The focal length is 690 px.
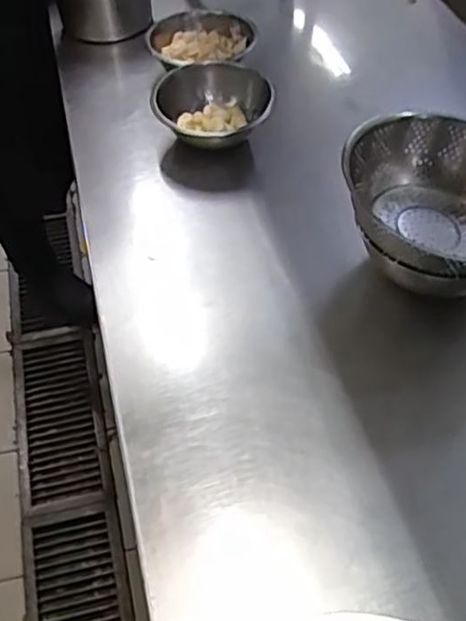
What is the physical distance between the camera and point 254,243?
0.84 metres

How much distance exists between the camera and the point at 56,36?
1169 mm

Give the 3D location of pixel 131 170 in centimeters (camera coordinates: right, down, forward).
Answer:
(-14.1, -19.6, 95.8)

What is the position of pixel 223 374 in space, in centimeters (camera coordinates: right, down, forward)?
(-1.0, 6.8, 72.4)

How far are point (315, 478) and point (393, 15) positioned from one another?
3.166ft

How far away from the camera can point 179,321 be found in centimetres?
76.9

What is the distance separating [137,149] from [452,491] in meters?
0.63

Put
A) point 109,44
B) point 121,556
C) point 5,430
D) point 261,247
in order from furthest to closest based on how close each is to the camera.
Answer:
point 5,430 > point 121,556 > point 109,44 > point 261,247

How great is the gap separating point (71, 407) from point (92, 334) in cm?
21.6

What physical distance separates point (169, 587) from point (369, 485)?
0.20 m

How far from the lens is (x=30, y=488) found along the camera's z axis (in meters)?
1.57

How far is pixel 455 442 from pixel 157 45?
2.530 ft

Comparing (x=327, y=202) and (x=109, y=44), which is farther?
(x=109, y=44)

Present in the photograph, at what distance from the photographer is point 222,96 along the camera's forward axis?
1003mm

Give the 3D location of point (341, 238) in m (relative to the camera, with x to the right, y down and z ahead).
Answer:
(0.139, -0.092, 0.886)

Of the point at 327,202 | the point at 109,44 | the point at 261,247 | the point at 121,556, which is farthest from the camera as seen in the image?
the point at 121,556

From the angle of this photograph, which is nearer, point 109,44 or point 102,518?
point 109,44

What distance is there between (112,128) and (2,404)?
92.3 centimetres

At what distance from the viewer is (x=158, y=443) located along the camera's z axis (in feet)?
2.20

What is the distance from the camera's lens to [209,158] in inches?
38.04

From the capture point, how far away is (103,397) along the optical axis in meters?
1.70

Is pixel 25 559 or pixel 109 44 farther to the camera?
pixel 25 559

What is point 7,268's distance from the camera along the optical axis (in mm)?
1998
